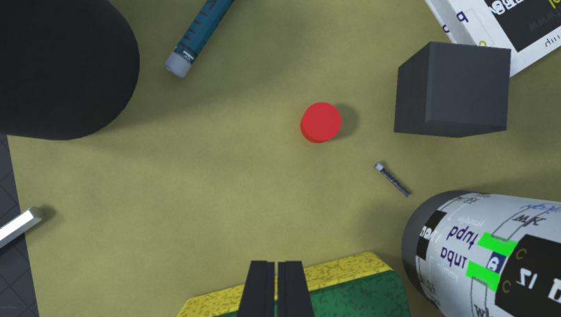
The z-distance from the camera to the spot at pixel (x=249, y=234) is 5 inches.
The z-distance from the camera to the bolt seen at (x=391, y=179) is 5 inches.
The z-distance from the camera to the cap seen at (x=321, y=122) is 5 inches.
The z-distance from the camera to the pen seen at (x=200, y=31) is 5 inches.
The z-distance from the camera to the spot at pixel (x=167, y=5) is 6 inches.
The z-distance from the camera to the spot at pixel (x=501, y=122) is 4 inches.
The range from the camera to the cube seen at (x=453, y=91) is 4 inches.
